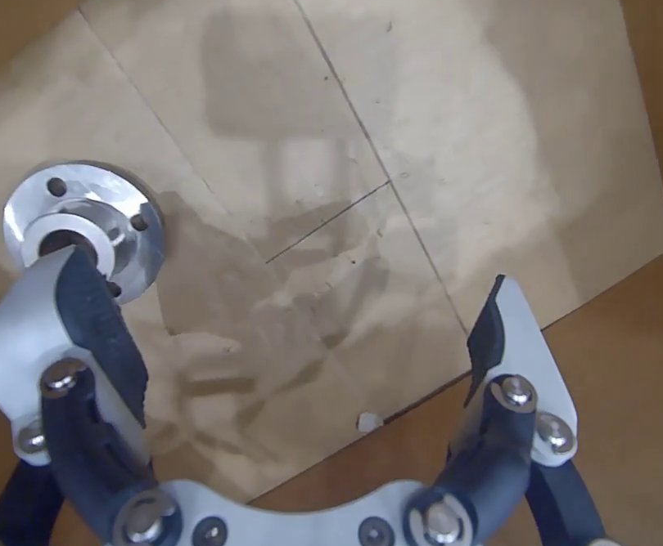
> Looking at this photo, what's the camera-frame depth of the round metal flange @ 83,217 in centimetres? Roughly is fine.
12
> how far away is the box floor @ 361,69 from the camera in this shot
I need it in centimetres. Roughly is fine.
14
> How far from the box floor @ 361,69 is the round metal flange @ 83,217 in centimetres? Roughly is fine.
11
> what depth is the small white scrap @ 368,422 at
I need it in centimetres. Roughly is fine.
21
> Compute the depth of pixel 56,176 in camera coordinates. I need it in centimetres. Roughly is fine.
12
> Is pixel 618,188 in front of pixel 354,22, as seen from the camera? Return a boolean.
false
